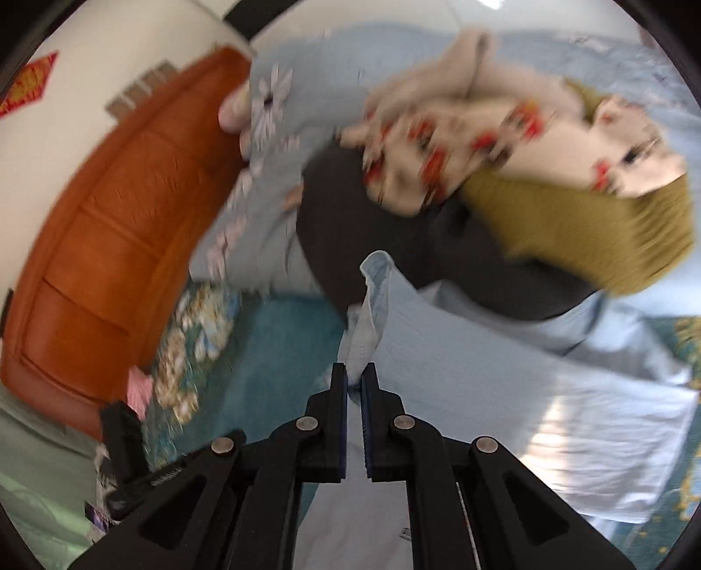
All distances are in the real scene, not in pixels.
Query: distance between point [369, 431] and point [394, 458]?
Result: 0.015 m
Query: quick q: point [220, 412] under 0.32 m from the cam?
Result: no
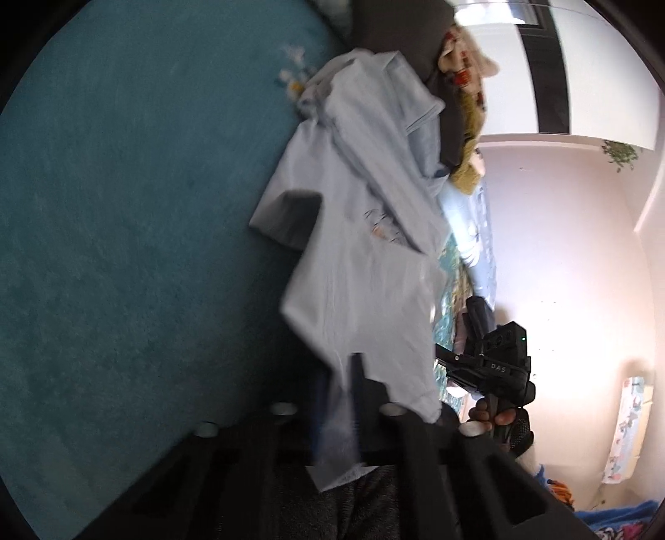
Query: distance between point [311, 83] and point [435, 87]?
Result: 0.195 m
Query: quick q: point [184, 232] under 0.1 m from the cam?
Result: no
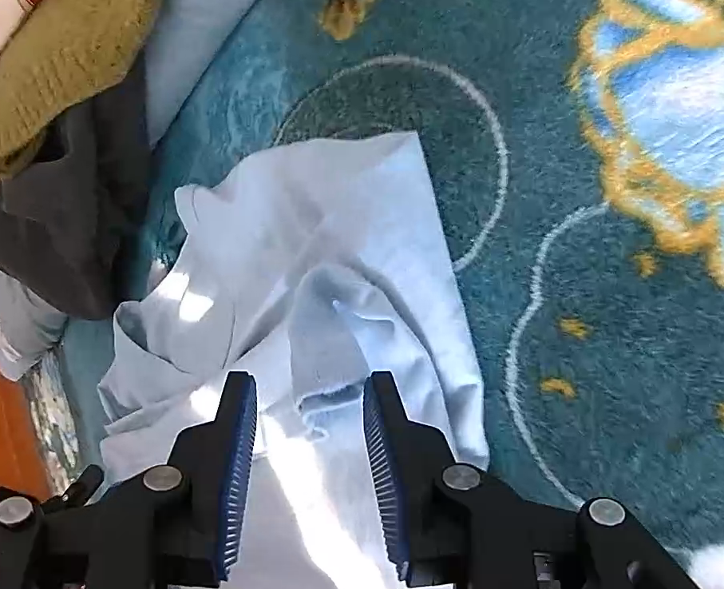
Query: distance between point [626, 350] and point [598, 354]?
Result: 0.009 m
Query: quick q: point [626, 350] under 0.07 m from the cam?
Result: no
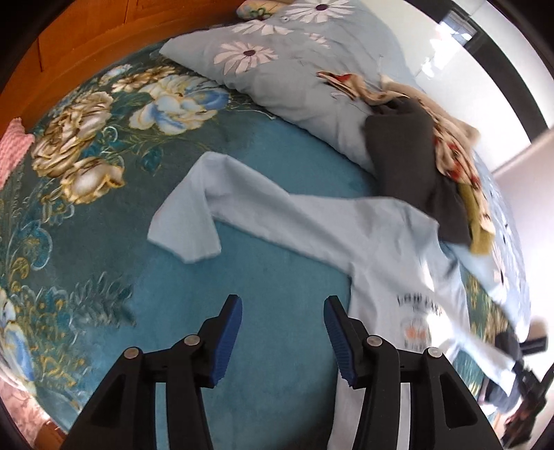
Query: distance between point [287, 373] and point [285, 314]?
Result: 0.074 m
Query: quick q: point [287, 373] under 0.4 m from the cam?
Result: yes
